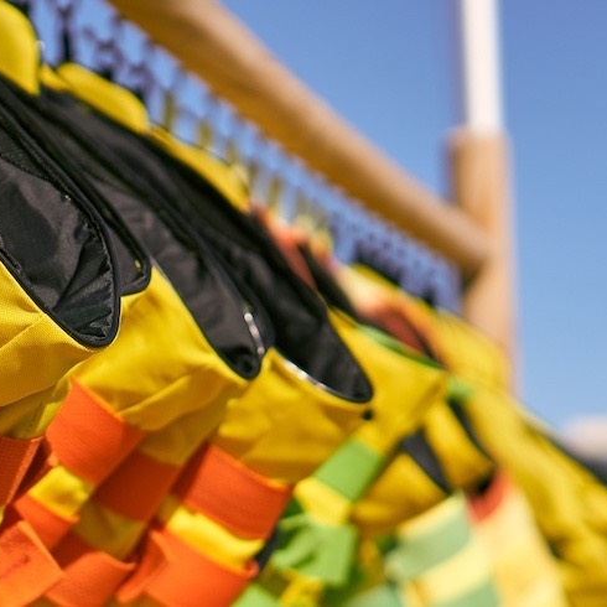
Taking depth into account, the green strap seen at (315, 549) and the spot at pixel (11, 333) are 2.9 ft apart.
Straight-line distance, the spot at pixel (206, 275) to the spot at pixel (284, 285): 0.7 ft.
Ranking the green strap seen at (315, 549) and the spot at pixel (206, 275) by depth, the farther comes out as the green strap seen at (315, 549).
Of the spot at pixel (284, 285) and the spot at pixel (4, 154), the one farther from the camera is the spot at pixel (284, 285).
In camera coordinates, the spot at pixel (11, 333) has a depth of 4.7 ft.
